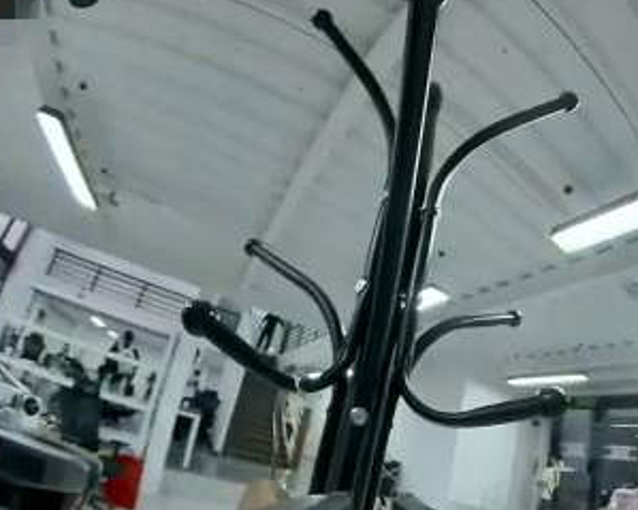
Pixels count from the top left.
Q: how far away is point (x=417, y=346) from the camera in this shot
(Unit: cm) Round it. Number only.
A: 25
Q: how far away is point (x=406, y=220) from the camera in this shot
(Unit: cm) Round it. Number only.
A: 27
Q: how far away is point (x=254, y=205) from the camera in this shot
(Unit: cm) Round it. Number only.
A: 296
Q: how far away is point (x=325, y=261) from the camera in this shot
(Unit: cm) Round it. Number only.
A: 335
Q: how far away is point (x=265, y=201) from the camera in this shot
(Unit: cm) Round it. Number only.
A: 284
